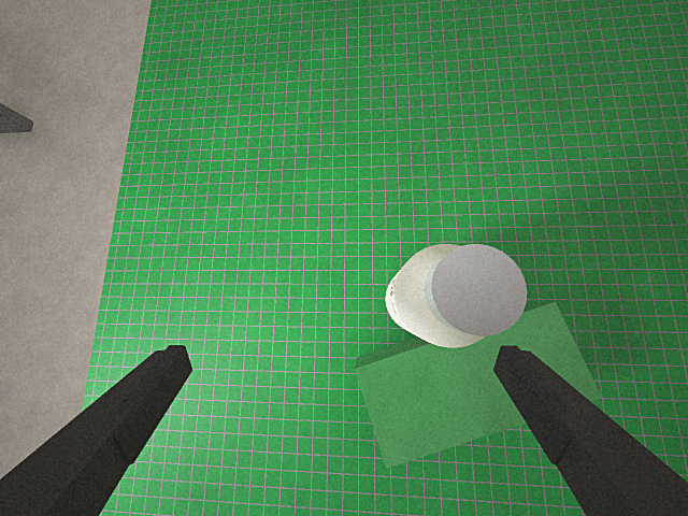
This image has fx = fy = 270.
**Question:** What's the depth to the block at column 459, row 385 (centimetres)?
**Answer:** 14.8 cm.

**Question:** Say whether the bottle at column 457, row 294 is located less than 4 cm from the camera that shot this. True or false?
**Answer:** false

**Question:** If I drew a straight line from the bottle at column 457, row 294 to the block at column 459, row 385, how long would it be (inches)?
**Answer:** Roughly 3.4 in in a straight line.

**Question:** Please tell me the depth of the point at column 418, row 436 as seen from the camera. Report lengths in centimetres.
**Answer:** Approximately 14.5 cm.

